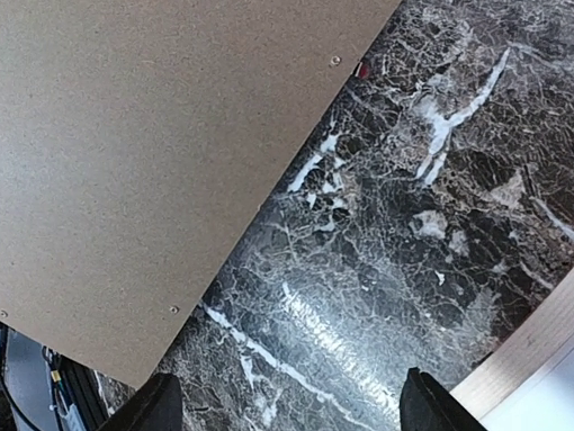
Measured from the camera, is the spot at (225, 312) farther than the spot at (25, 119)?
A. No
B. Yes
B.
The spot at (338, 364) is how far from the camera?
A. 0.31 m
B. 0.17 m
B.
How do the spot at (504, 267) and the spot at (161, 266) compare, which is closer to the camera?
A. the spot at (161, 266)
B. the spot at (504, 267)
B.
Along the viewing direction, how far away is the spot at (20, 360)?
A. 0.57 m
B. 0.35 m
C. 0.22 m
A.
